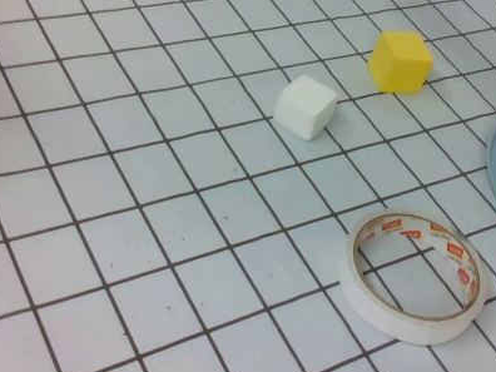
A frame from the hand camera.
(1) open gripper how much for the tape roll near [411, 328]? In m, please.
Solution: About 0.085 m.
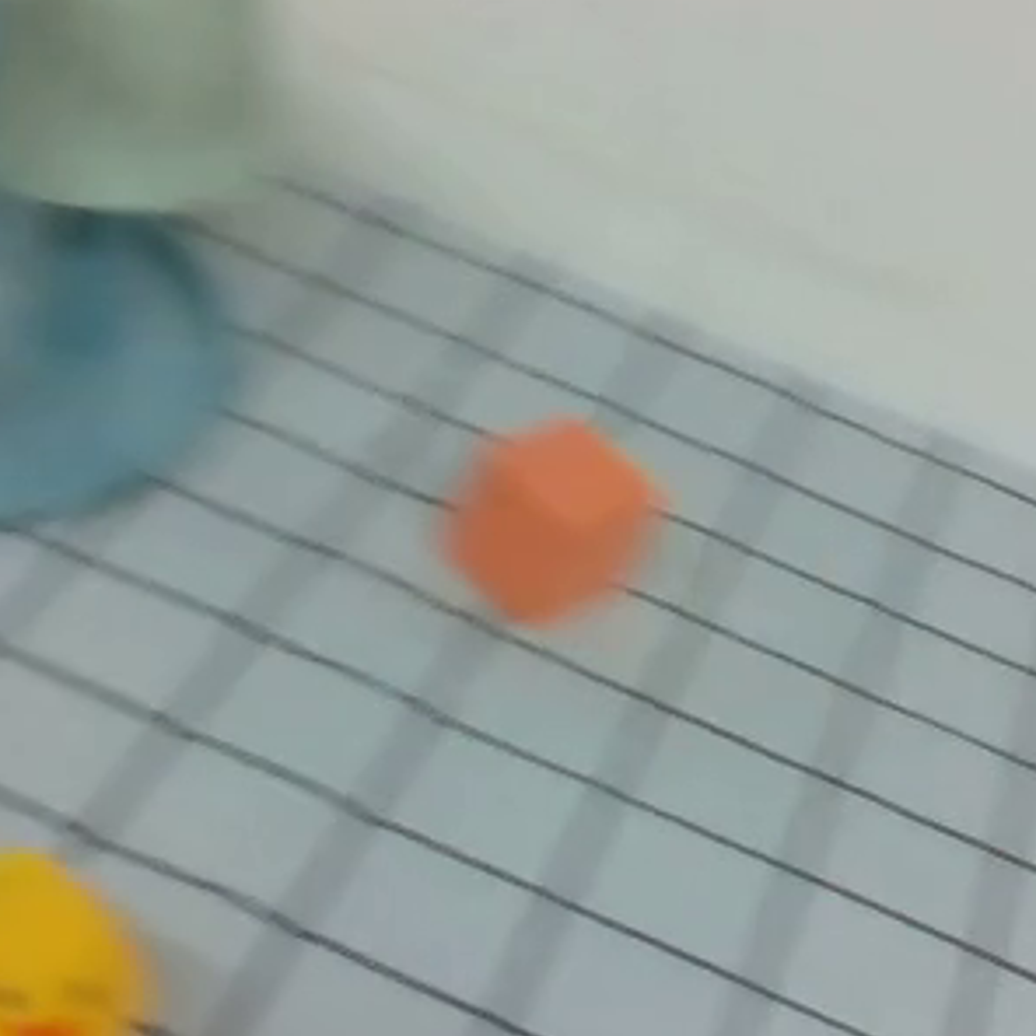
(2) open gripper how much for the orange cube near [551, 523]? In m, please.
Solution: About 0.050 m.
